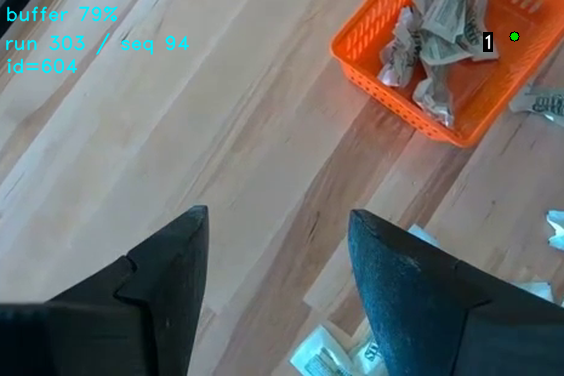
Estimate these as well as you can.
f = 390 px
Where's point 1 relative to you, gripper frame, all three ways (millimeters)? right 199 millimetres, then up 43 millimetres, then forward 227 millimetres
